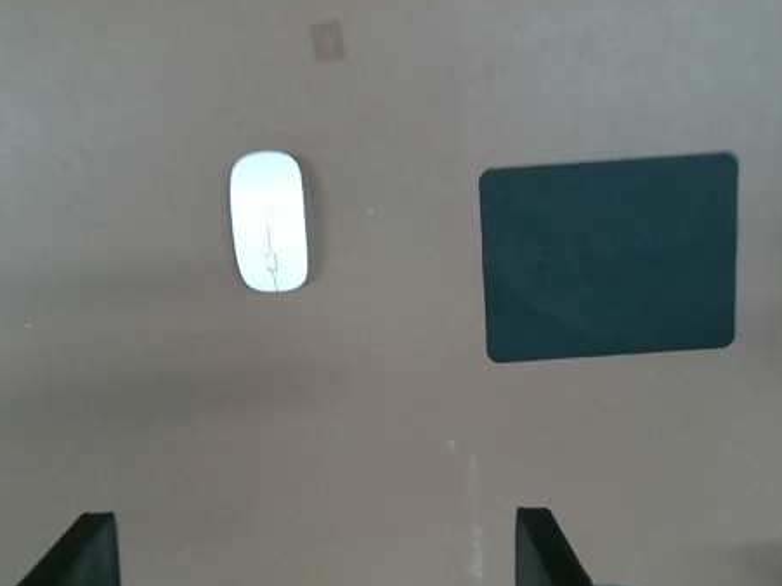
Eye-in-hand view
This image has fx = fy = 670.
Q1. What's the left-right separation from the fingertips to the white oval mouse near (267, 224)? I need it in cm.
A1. It comes to 6.6cm left.

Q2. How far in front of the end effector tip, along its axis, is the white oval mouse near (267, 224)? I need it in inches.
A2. Something like 15.0in.

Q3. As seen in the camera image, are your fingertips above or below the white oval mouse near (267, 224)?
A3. In the camera image, the fingertips are below the white oval mouse near (267, 224).

